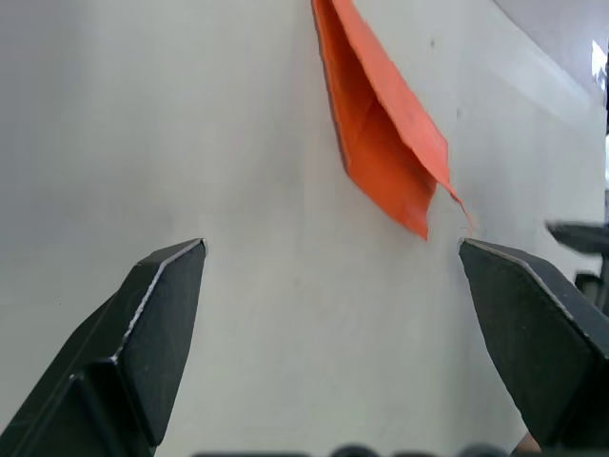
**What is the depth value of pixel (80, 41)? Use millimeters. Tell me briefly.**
Roughly 104 millimeters from the viewpoint.

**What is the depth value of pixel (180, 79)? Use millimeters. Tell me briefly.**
Roughly 126 millimeters from the viewpoint.

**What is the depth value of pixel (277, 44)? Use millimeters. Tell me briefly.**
Roughly 150 millimeters from the viewpoint.

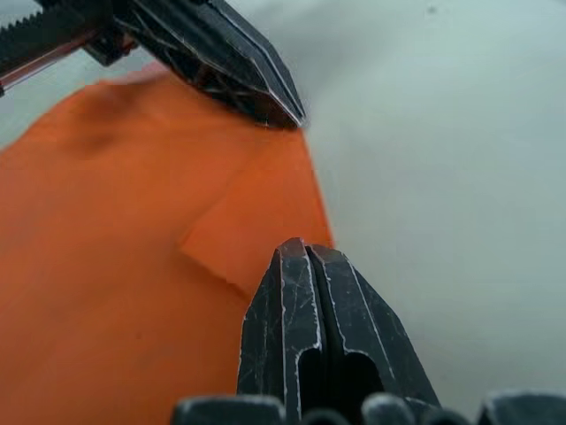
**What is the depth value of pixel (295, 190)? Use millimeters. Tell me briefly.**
Roughly 115 millimeters from the viewpoint.

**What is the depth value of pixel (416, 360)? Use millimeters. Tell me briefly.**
Roughly 60 millimeters from the viewpoint.

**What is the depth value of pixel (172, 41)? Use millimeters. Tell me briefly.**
Roughly 119 millimeters from the viewpoint.

